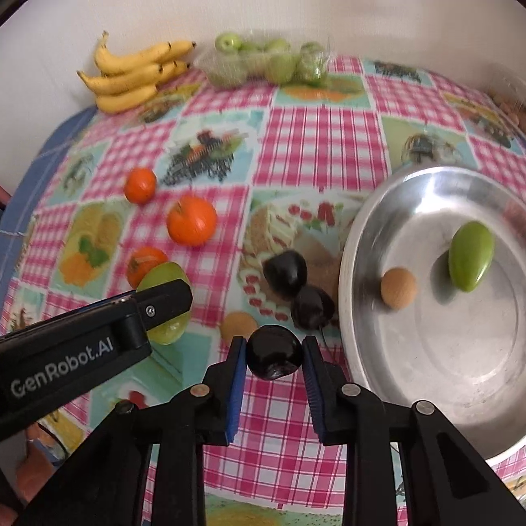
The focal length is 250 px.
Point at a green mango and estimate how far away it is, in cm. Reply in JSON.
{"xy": [472, 243], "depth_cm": 13.1}
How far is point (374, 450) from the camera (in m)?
0.050
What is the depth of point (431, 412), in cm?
6.2
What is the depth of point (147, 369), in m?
0.171
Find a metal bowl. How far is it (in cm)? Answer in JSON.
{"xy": [431, 353], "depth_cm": 14.5}
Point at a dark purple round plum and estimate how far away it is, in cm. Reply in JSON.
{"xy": [312, 309], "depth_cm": 15.0}
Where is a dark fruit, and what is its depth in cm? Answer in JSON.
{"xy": [273, 351], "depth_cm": 11.1}
